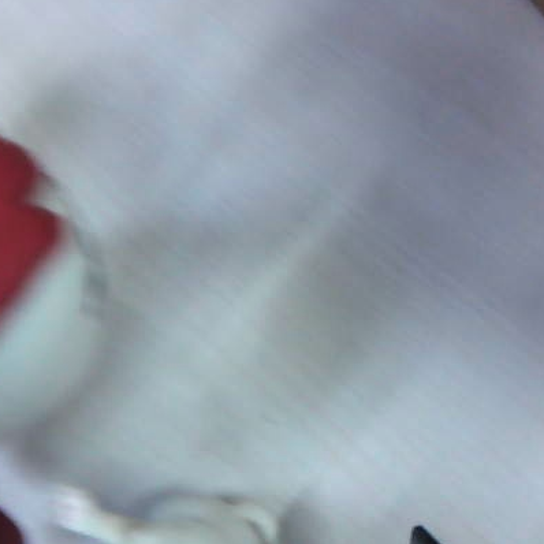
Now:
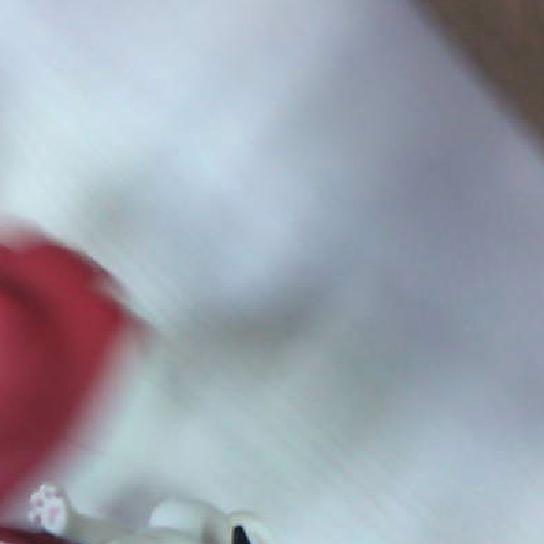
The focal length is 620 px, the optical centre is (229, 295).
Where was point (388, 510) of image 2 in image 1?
[372, 452]
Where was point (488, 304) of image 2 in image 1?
[496, 219]
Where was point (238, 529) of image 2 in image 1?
on the gripper
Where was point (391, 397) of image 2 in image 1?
[379, 325]
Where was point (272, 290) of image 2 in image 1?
[245, 202]
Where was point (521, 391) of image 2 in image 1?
[529, 319]
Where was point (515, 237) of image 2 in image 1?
[530, 142]
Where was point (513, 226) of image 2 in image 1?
[528, 129]
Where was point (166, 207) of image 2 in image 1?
[122, 104]
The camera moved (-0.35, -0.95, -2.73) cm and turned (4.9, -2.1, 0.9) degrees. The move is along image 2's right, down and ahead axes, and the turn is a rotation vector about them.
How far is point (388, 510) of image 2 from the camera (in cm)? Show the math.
Match in image 1: (372, 452)
Lens distortion: small
Corrected for the turn = (372, 452) rotated by (-4.9, 2.1, -0.9) degrees = (403, 509)
Disparity in x = 403 − 388 = 15 px
Pixels from centre = 403 − 229 = 174 px
Depth = (focal length × move right − pixels from centre × move ahead) / disparity = (620 × (-0.35) − 174 × (-2.73)) / 15 = (-217 − (-475.02)) / 15 = 258.02 / 15 = 17.2 cm
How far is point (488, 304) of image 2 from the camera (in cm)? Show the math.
Match in image 1: (496, 219)
Lens distortion: small
Corrected for the turn = (496, 219) rotated by (-4.9, 2.1, -0.9) degrees = (521, 267)
Disparity in y = 267 − 304 = -37 px
Pixels from centre = 267 − 295 = -28 px
Depth = (focal length × move down − pixels from centre × move ahead) / disparity = (620 × (-0.95) − (-28) × (-2.73)) / (-37) = (-589 − 76.44) / (-37) = -665.44 / (-37) = 18.0 cm
